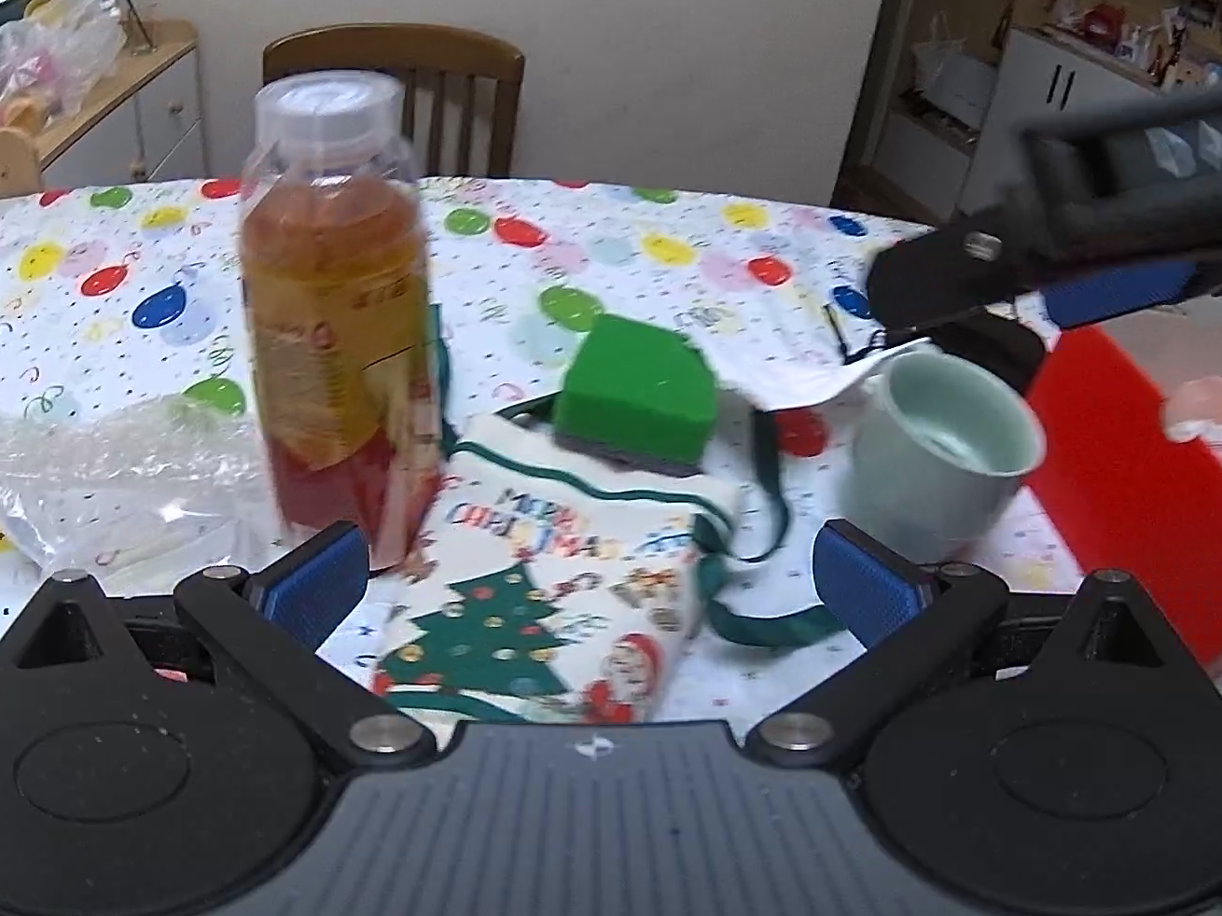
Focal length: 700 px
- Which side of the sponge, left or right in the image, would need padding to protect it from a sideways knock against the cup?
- right
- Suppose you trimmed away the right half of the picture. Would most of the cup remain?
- no
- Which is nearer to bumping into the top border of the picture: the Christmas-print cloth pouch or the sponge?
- the sponge
